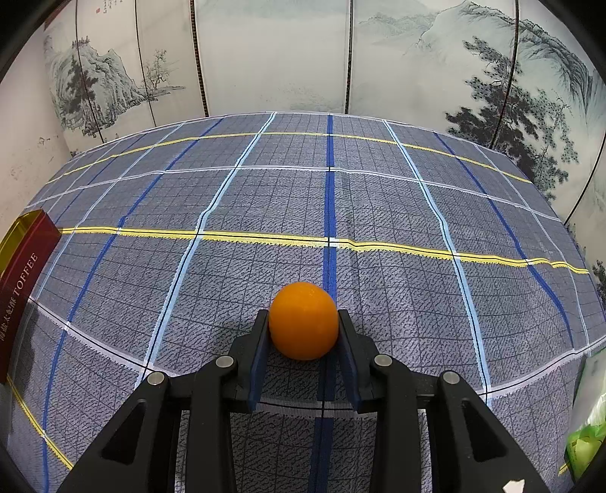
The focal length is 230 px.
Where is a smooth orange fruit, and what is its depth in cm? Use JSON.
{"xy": [303, 317], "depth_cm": 9.6}
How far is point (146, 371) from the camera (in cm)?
10.3
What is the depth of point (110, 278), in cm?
14.6
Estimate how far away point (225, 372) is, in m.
0.069
